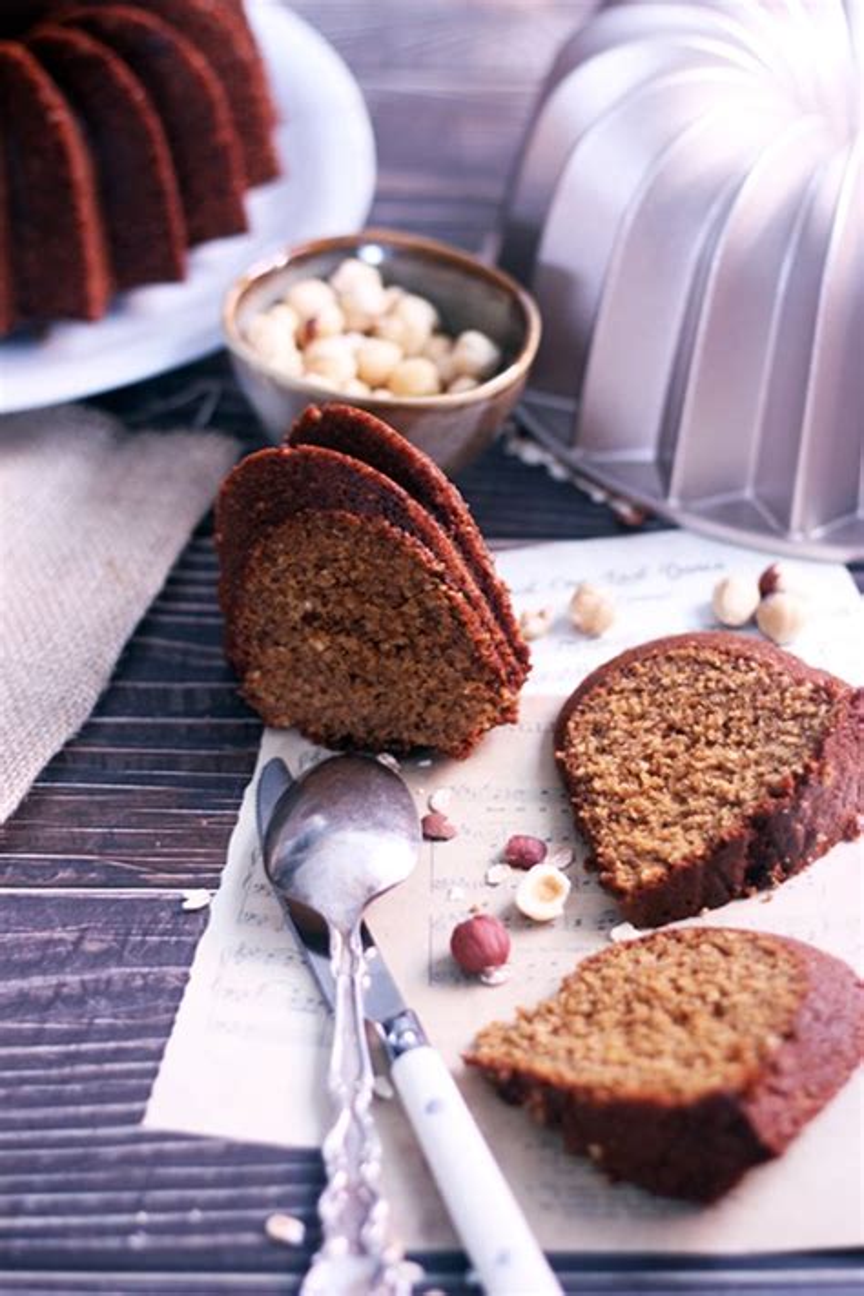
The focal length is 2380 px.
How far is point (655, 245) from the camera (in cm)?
72.5
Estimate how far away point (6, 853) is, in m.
0.64
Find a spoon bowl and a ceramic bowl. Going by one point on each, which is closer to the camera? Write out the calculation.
Spoon bowl: at (341, 839), depth ≈ 62.2 cm
Ceramic bowl: at (456, 310), depth ≈ 75.8 cm
Comparison: 62.2 < 75.8
Closer to the camera: spoon bowl
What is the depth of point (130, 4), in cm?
75.9
